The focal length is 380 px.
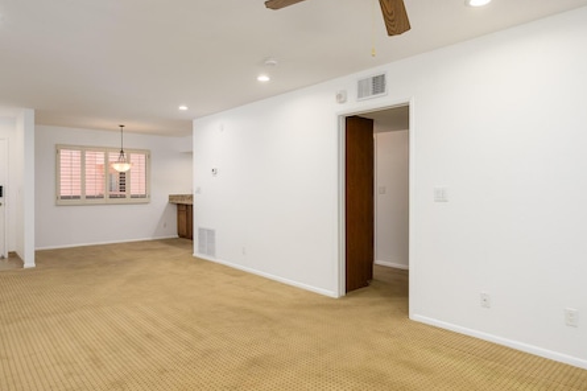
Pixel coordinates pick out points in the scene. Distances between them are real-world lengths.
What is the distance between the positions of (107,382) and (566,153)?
362 centimetres

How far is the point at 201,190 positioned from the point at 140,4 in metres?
4.61

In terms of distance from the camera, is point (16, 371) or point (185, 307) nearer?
point (16, 371)

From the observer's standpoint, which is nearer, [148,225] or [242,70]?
[242,70]

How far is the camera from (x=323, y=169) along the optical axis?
4608 millimetres

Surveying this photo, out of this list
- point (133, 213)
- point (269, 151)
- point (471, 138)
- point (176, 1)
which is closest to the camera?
point (176, 1)

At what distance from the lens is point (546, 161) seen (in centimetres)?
283

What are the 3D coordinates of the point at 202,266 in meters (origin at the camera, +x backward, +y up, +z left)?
(-6.34, -1.15, 1.49)

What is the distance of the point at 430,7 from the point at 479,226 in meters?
1.81

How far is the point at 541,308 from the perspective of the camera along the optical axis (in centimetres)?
288

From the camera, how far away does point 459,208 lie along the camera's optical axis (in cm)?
335

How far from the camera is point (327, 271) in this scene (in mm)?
4583

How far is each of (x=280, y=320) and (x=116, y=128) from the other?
263 inches

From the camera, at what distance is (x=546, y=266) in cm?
285

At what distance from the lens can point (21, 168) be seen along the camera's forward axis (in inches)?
257

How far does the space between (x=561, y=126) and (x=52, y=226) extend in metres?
9.01

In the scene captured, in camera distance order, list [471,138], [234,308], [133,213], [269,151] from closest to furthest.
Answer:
[471,138]
[234,308]
[269,151]
[133,213]

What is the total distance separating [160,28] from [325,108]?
7.01ft

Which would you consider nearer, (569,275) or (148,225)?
(569,275)

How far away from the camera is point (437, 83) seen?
3.48 meters

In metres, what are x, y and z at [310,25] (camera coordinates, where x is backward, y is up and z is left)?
(-2.97, 1.34, -0.14)

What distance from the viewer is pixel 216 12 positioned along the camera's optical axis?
9.10ft

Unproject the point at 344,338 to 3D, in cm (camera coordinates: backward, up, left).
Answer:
(-330, -123, -45)
